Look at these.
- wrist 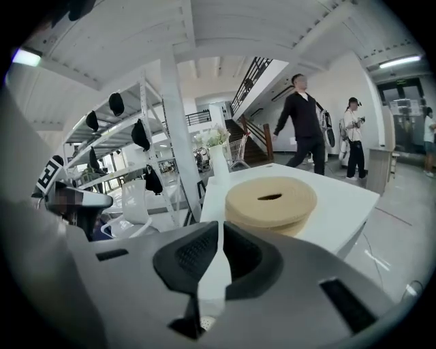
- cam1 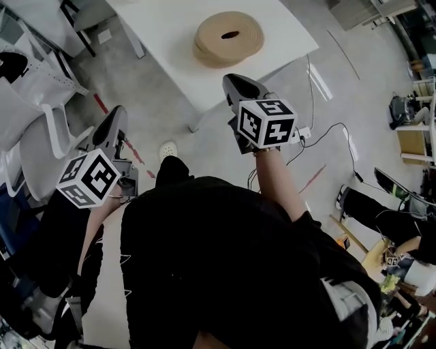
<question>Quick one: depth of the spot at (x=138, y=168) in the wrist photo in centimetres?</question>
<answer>The depth is 78.8 cm.</answer>
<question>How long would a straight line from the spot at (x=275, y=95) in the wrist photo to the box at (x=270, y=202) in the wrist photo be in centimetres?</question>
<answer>It's about 448.3 cm.</answer>
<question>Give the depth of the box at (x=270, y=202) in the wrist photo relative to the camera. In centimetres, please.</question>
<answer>The box at (x=270, y=202) in the wrist photo sits about 20.4 cm away.</answer>
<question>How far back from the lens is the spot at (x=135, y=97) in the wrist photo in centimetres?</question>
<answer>Around 85.5 cm.</answer>
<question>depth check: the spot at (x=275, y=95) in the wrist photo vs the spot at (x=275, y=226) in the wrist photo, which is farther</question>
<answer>It would be the spot at (x=275, y=95) in the wrist photo.</answer>
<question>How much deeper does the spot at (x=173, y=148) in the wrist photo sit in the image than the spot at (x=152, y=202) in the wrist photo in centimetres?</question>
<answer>Depth difference is 32.9 cm.</answer>
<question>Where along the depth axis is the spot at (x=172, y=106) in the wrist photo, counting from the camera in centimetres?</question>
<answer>111.6 cm from the camera.</answer>
